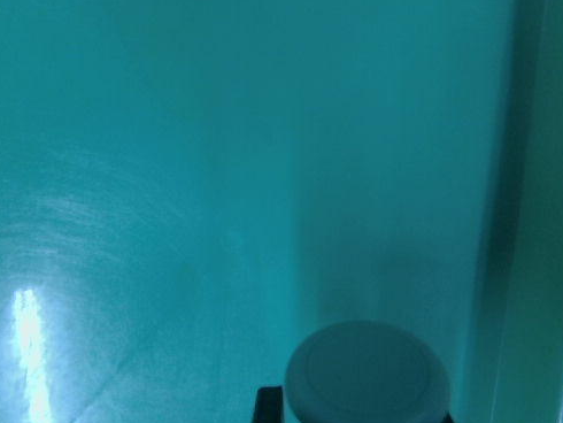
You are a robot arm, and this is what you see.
Operator: Give me the depth of the point at [184, 183]. (in cm) No need to be exact. Format: JSON
Robot: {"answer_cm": 20}
Operator: Along the viewing direction, how far away is the point at [560, 145] in cm? No need to be exact. Format: JSON
Robot: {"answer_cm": 19}
Operator: Estimate the distance from the camera to the point at [265, 102]. (in cm) No need to be exact. Format: JSON
Robot: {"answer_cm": 20}
Operator: Please determine whether the point at [271, 304] is closer to the camera than the point at [410, 354]. Format: JSON
Robot: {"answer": false}
Operator: Compute the depth of the point at [1, 183] in camera coordinates. (in cm) No need to be exact. Format: JSON
Robot: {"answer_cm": 19}
